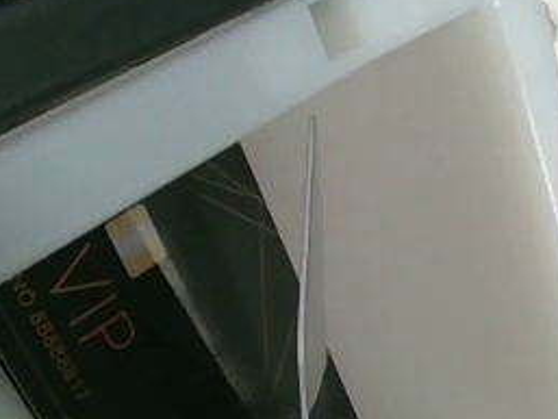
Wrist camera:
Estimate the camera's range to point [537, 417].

15.2 centimetres

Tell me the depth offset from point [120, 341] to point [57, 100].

-8.1 centimetres

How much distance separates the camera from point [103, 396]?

17.0 centimetres

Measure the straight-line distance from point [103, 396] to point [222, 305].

2.9 centimetres

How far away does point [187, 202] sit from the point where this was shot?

17.8 centimetres

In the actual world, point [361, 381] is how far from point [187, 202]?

4.9 centimetres

